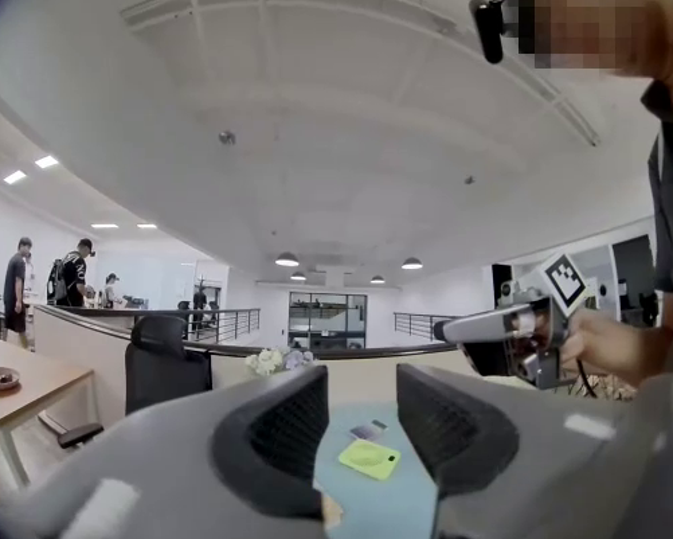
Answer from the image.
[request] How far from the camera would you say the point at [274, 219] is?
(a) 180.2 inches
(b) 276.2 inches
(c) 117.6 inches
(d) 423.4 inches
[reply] (a)
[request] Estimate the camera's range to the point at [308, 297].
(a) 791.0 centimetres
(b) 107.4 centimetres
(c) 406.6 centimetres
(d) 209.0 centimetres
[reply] (a)
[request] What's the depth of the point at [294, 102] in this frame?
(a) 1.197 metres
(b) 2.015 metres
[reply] (b)
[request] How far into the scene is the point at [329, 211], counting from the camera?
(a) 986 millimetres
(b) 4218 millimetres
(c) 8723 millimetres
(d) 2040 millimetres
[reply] (b)
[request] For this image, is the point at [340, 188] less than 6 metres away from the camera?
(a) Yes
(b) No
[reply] (a)
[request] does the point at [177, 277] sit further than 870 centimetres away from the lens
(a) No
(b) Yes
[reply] (a)
